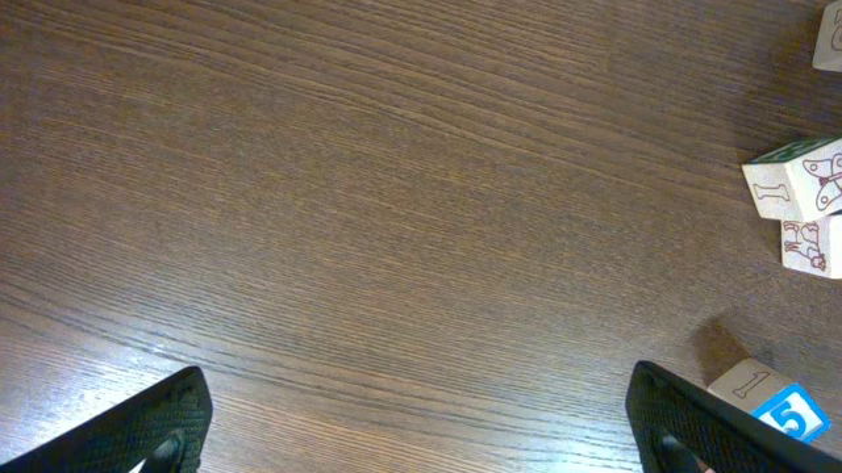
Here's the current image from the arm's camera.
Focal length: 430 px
[INFO] the small wooden block near (793, 176) distance (gripper tips): 20.8 centimeters.
